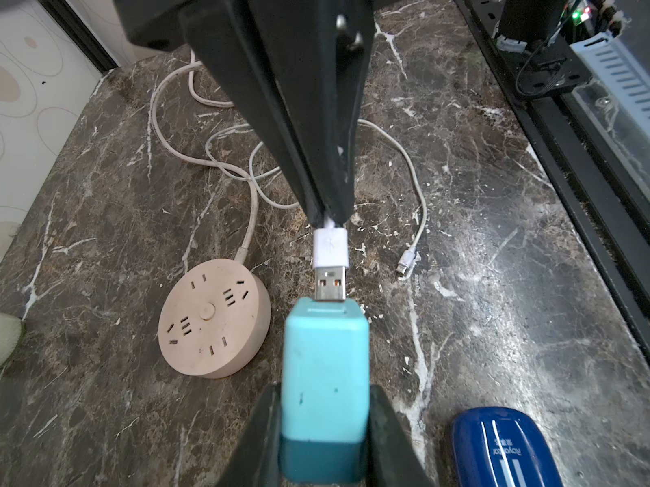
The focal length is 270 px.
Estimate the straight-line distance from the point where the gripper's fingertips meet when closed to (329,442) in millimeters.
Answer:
18

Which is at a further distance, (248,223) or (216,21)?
(248,223)

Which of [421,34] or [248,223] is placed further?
[421,34]

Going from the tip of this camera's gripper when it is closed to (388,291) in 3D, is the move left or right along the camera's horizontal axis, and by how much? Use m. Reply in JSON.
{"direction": "right", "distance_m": 0.059}

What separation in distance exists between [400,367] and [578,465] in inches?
4.69

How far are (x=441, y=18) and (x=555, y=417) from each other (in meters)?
0.488

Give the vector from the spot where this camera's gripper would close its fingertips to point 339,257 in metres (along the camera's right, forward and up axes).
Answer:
(0.007, 0.014, 0.045)

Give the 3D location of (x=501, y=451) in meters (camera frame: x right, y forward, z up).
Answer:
(0.106, 0.165, -0.117)

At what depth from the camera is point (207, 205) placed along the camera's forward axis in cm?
35.0

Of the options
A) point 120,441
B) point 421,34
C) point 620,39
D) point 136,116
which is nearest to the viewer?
point 120,441

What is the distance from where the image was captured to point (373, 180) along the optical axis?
31.1 centimetres

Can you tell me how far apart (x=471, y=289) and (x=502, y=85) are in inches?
9.88

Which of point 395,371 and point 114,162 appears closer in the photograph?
point 395,371

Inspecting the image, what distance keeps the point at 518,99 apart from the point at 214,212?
1.250 ft

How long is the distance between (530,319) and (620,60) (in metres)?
0.307

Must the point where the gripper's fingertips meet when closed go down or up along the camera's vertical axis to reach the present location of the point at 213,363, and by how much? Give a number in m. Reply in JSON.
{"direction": "down", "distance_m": 0.044}

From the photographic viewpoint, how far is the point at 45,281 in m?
0.355

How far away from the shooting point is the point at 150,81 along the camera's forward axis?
20.86 inches

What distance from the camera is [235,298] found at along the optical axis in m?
0.250

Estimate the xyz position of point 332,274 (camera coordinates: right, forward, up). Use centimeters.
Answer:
(0.3, 10.8, -1.1)

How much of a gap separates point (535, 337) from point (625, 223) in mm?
128

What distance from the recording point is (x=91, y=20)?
1.892ft

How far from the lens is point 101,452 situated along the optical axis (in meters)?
0.245

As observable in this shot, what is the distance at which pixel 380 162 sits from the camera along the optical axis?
1.047 ft

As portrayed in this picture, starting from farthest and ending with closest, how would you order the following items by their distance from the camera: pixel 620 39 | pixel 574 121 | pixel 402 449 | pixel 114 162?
pixel 114 162, pixel 620 39, pixel 574 121, pixel 402 449

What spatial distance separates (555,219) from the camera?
9.83 inches

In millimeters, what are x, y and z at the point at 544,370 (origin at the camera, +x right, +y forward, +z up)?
(162, 203, -88)
